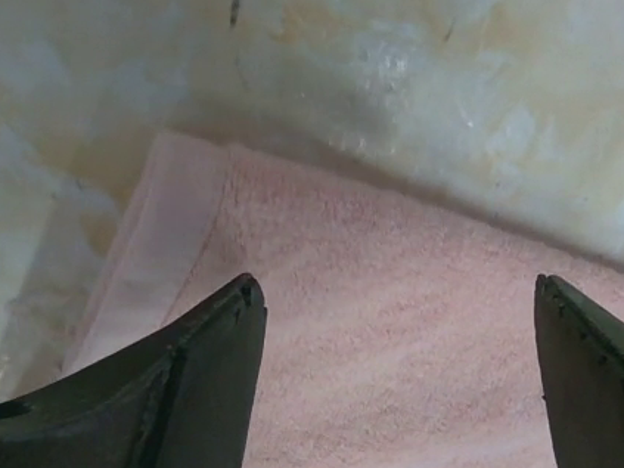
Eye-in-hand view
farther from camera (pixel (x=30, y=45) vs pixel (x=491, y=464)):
pixel (x=491, y=464)
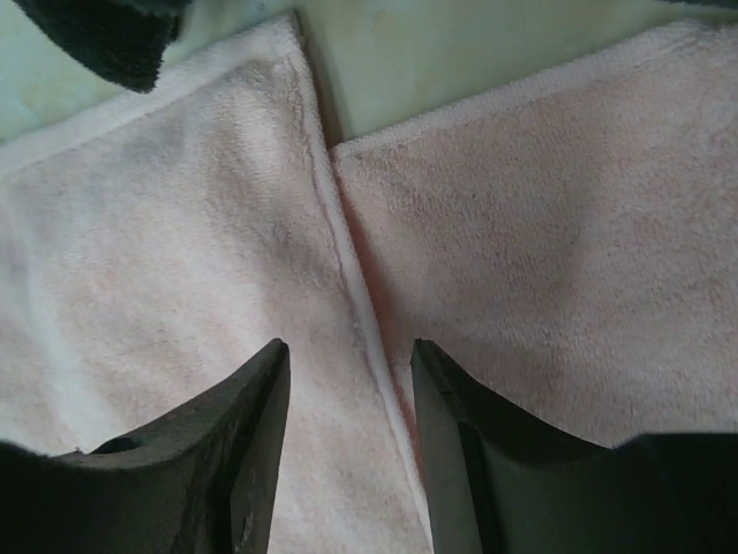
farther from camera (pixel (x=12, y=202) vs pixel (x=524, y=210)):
pixel (x=12, y=202)
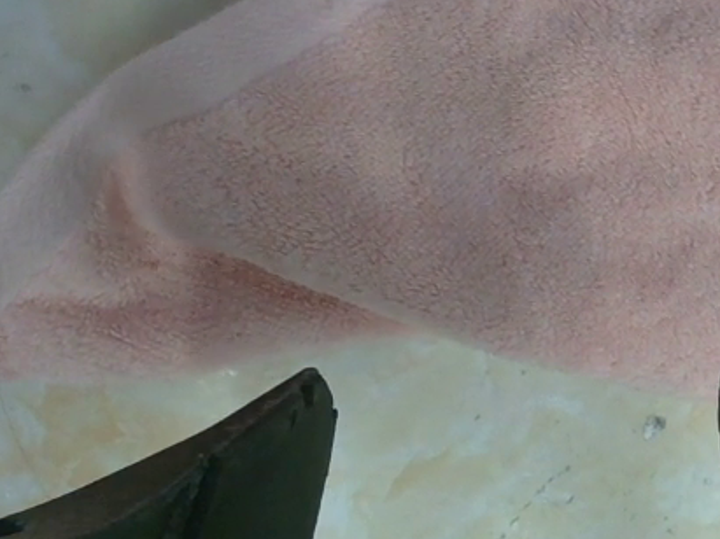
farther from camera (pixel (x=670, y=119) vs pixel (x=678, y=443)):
pixel (x=678, y=443)
